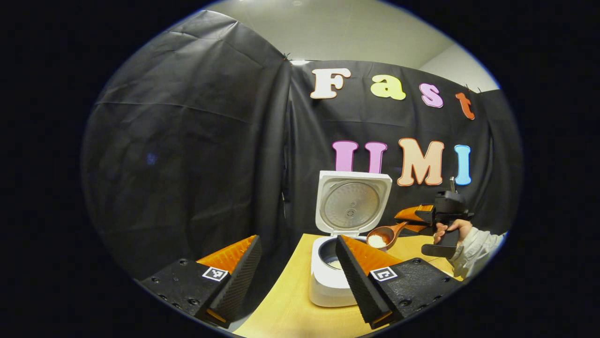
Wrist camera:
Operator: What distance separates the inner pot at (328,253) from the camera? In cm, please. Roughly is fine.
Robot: ~43 cm
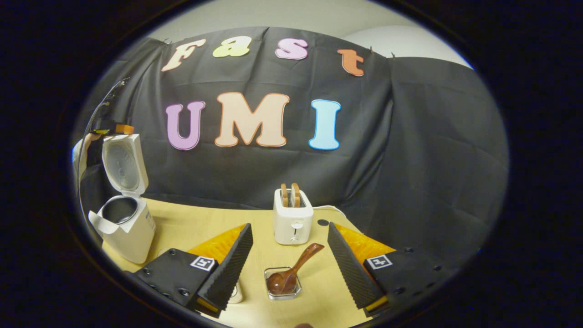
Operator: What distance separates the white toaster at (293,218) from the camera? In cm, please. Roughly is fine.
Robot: ~43 cm
